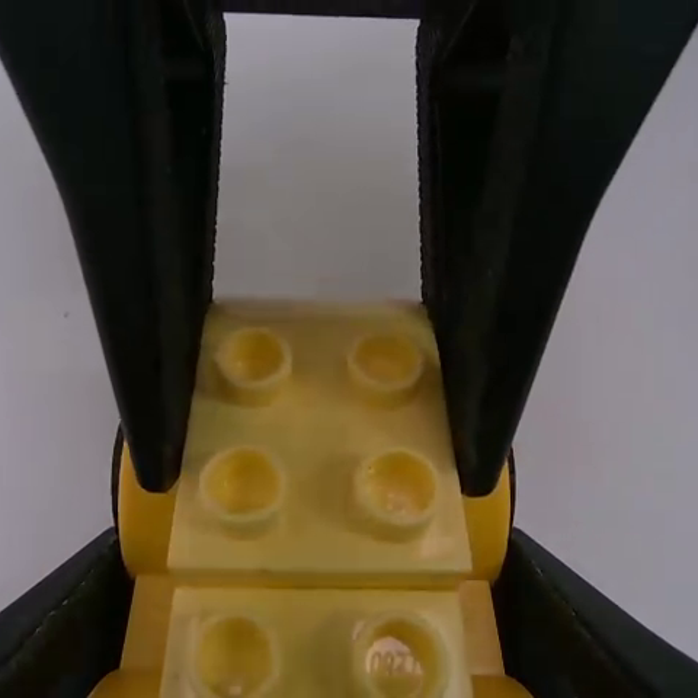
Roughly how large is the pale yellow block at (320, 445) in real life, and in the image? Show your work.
True size ≈ 3.6 cm
Endpoints: (319, 585), (322, 306)
Size in the image = √((322 - 319)² + (585 - 306)²) = 279 px
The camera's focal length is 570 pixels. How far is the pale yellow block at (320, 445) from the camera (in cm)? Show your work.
Distance = focal length · true size / size in the image = 570 · 3.6 / 279 = 7.4 cm
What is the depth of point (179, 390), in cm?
6.5
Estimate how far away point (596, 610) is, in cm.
6.5
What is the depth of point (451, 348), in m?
0.07
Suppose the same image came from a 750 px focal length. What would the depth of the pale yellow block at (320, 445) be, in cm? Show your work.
Distance = focal length · true size / size in the image = 750 · 3.6 / 279 = 9.7 cm
